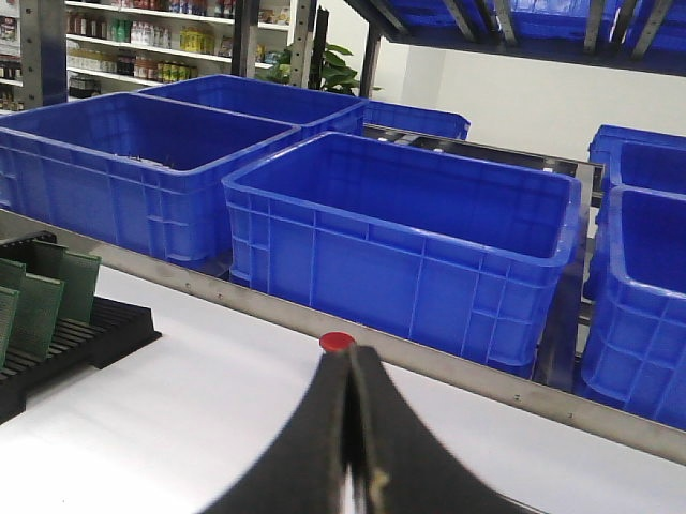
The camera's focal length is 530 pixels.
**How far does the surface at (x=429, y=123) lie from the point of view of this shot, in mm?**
~2189 millimeters

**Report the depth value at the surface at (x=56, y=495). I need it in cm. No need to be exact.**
~41 centimeters

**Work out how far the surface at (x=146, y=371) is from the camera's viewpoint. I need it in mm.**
~577 millimeters

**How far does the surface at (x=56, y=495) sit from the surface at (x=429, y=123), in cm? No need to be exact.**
~200 centimeters

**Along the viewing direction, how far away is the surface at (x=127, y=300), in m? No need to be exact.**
~0.72 meters

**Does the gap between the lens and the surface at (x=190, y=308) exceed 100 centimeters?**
No

